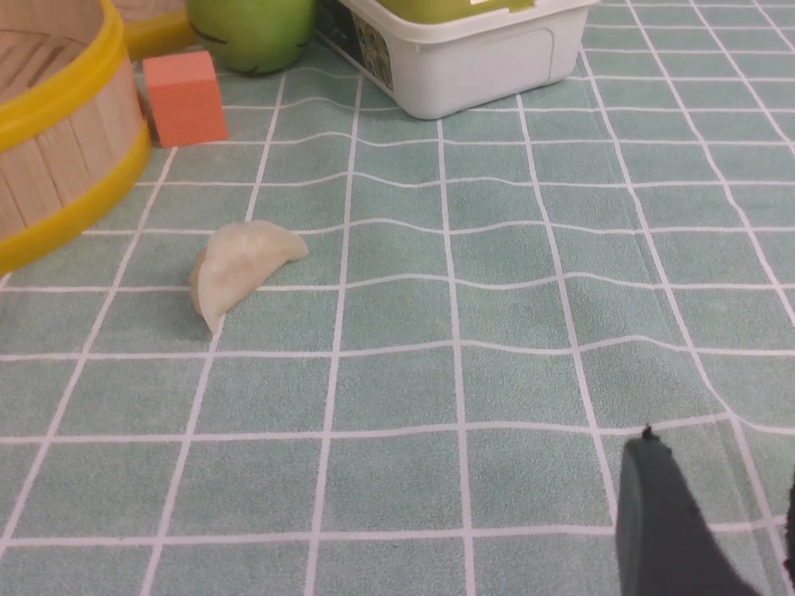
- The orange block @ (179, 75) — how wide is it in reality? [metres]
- 0.035 m.
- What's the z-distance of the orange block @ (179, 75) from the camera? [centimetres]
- 39.0 cm.
